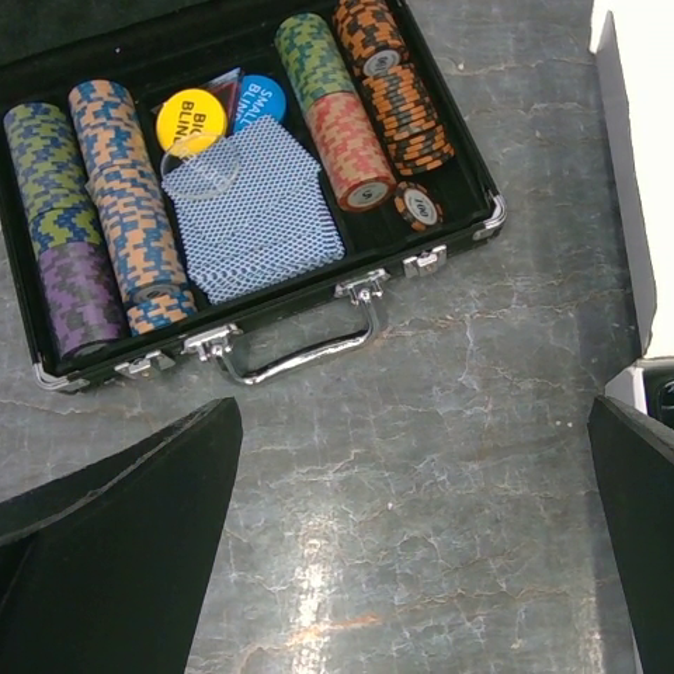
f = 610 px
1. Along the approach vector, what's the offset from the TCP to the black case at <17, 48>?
About 12.6 in.
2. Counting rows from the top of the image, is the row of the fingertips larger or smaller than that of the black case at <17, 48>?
Larger.
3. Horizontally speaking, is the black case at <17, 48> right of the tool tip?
No.
